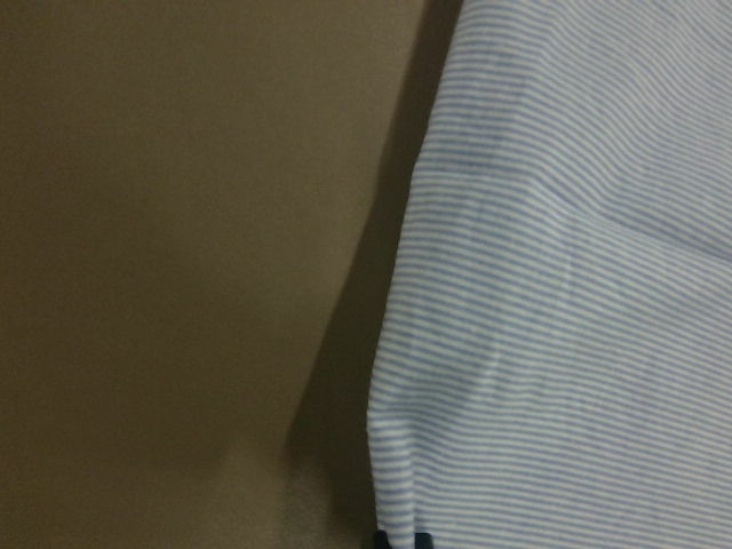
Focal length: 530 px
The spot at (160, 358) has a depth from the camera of 14.4cm.
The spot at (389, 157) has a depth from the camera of 15.9cm.
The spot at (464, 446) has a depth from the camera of 16.0cm.
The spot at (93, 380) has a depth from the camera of 14.0cm.
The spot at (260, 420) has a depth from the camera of 15.1cm.
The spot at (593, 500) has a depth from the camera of 17.4cm.
